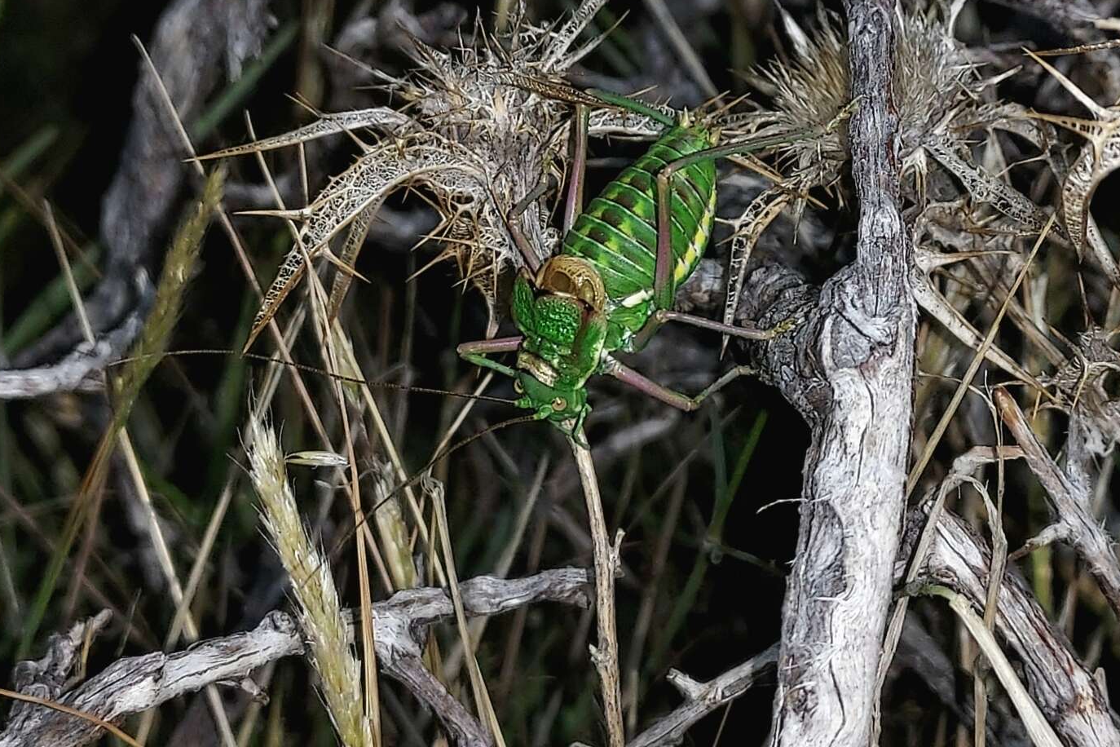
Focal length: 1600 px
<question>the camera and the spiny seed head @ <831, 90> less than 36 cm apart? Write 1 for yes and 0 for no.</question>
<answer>1</answer>
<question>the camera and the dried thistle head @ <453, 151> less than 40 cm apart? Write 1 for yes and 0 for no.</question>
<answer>1</answer>
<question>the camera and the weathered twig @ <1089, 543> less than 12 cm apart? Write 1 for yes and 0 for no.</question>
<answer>0</answer>
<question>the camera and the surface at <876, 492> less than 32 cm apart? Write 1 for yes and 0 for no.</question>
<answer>1</answer>
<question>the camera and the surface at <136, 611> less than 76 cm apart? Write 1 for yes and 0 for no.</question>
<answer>1</answer>
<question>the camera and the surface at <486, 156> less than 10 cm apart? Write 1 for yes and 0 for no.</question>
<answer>0</answer>
